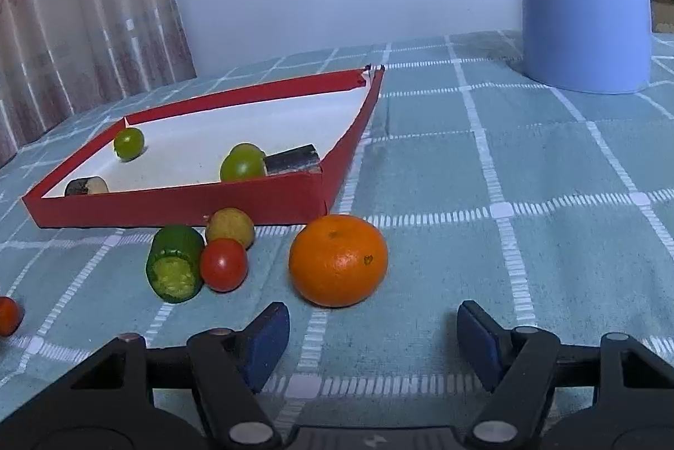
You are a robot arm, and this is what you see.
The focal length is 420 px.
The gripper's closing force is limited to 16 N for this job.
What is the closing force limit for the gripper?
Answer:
16 N
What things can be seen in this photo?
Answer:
An orange citrus fruit, small red, green and yellowish round items, a cut green vegetable piece, a red-edged tray with a few items in it, a blue-purple container, a checked tablecloth, a curtain and the gripper.
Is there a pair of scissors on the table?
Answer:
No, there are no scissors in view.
From this photo, how wide is the mandarin at (338, 259)? Answer in millimetres. Use a full sentence.
Answer:
The mandarin at (338, 259) is roughly 43 millimetres across.
The mandarin at (338, 259) and the small cylinder at (85, 187): which is further from the camera? Use a full sentence.
Answer:
From the camera's viewpoint, the farther of the mandarin at (338, 259) and the small cylinder at (85, 187) is the small cylinder.
depth from camera for the yellowish fruit at (230, 226)
Answer in millimetres. Use a full sentence.
Answer:
The distance between the lens and the yellowish fruit at (230, 226) is 212 millimetres.
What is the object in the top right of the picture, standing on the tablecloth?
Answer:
A smooth blue-purple rounded container
